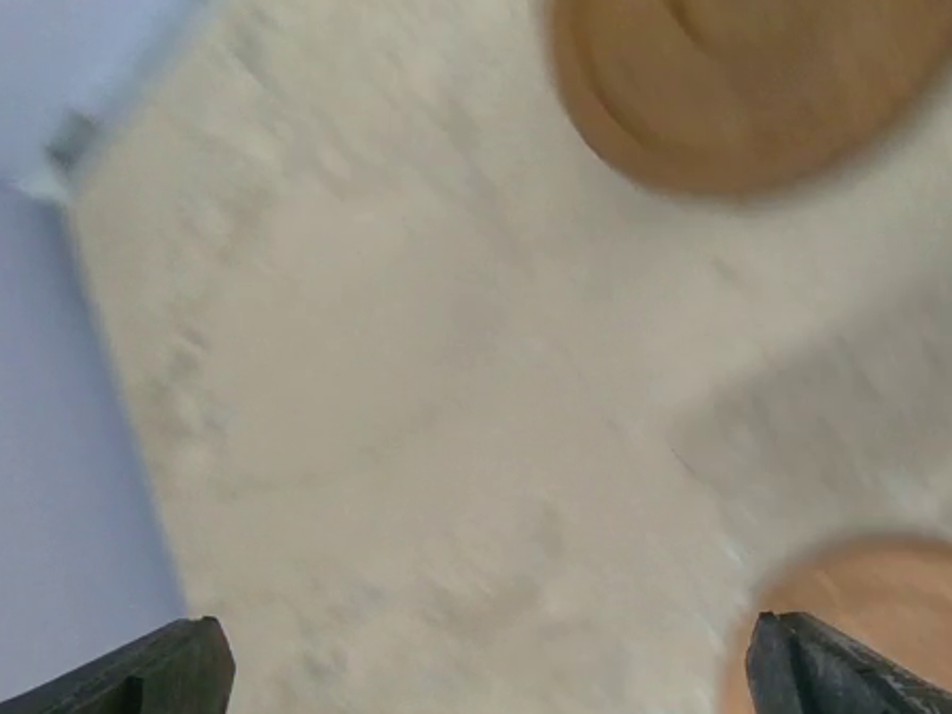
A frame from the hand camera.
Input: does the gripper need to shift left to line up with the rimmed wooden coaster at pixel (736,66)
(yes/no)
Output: No.
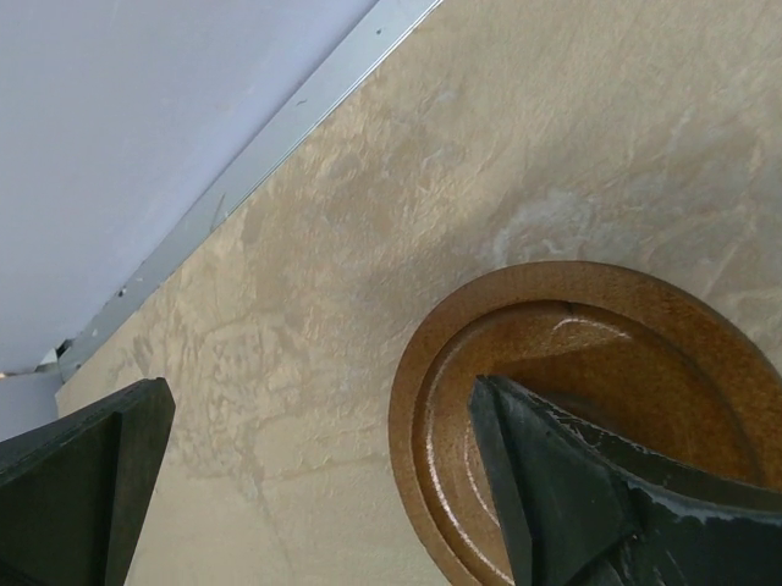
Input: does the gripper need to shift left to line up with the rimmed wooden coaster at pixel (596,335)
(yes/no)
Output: No.
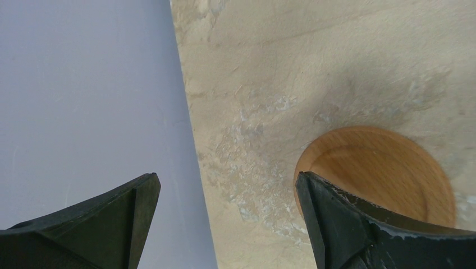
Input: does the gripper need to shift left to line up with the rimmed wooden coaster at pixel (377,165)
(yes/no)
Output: No.
